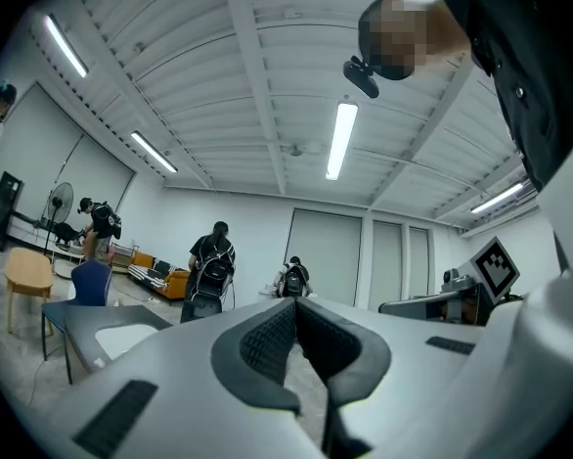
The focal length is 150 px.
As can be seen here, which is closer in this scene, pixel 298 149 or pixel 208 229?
pixel 298 149

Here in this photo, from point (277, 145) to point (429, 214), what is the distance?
3.713 m

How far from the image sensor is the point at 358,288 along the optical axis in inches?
107.37

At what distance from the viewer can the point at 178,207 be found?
3521mm

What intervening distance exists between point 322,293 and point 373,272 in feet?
3.837

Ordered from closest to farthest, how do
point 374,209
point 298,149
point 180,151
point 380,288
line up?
point 298,149 → point 180,151 → point 380,288 → point 374,209

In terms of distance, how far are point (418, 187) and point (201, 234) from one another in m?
4.658

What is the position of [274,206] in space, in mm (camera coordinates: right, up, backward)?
(-283, 540, -3370)

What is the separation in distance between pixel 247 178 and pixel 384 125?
2.704 metres

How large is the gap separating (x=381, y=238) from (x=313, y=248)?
5.243 ft

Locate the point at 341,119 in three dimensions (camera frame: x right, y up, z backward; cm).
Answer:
(51.4, 104.0, -115.3)

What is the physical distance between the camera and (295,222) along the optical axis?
3.280 m

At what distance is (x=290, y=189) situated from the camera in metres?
3.155

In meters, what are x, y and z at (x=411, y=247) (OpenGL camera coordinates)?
(2.950, -0.431, -2.853)

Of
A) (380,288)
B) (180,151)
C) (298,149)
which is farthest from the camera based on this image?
(380,288)

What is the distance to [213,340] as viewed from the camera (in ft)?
0.233

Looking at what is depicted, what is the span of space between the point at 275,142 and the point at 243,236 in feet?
6.789

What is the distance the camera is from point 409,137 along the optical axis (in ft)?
4.423

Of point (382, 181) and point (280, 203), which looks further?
point (280, 203)

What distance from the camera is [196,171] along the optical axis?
284.7cm

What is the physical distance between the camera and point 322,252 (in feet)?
10.014

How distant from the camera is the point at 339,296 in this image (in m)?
2.779

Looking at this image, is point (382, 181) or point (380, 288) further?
point (380, 288)
